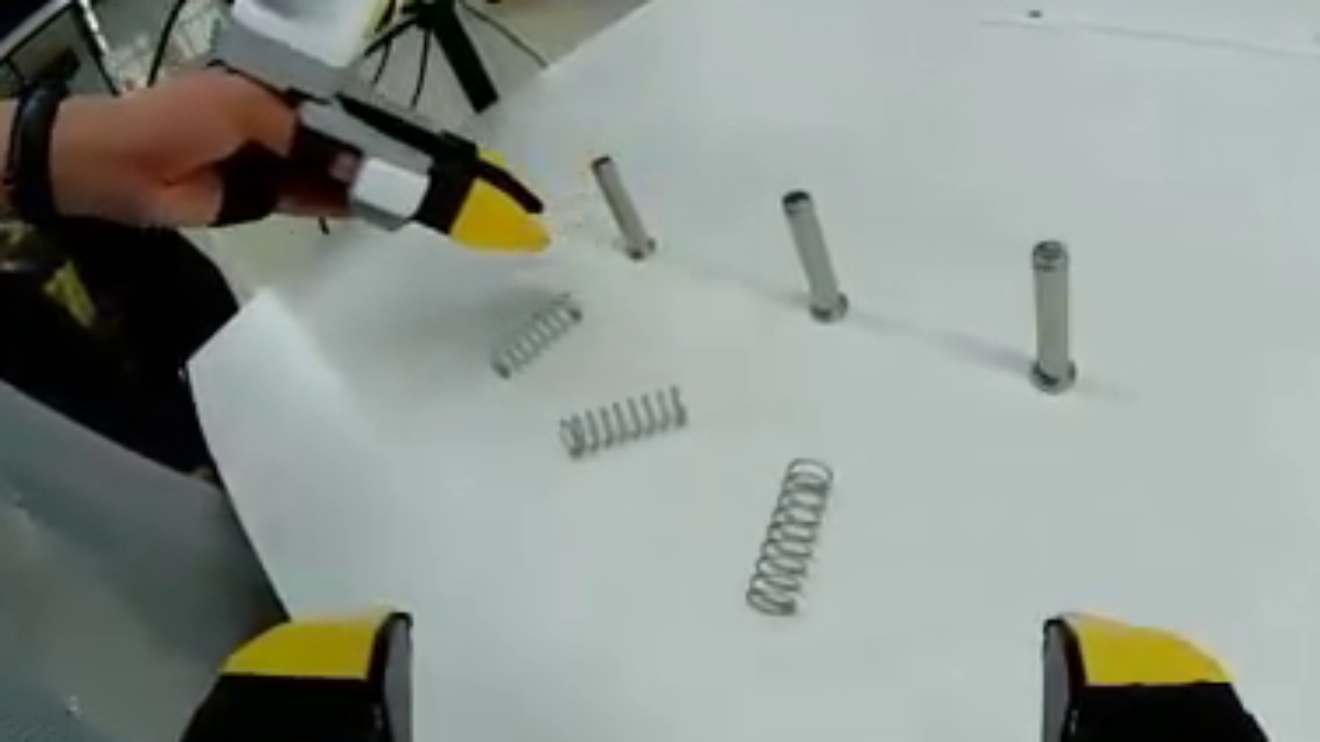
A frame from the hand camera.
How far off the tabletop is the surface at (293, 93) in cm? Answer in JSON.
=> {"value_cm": 16.8}
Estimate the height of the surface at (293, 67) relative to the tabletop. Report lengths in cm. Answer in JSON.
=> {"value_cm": 17.8}
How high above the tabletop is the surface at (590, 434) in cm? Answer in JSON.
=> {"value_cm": 0.0}
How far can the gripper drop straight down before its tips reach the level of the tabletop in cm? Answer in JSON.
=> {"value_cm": 8.4}
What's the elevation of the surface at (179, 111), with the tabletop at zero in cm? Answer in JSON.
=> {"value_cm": 19.2}
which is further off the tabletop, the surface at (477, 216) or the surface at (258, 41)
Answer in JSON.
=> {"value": "surface at (258, 41)"}
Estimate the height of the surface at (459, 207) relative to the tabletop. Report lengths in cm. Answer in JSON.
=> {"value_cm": 8.1}
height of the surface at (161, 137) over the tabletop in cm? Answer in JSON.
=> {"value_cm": 18.7}
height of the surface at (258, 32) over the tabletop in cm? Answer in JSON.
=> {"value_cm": 20.0}
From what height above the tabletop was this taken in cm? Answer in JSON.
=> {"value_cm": 20.5}
